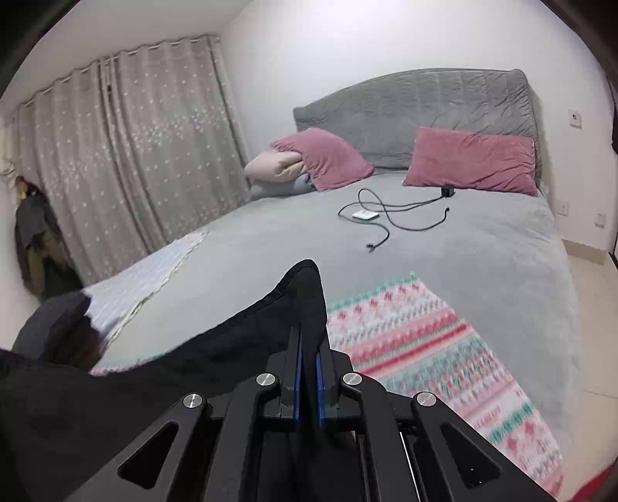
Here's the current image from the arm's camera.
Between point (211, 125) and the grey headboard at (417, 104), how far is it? 203cm.
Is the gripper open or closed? The gripper is closed.
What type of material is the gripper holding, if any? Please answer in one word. Fabric
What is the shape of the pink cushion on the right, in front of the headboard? The pink cushion is rectangular.
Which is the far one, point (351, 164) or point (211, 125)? Point (211, 125).
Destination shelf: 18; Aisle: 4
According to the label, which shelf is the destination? Shelf 18
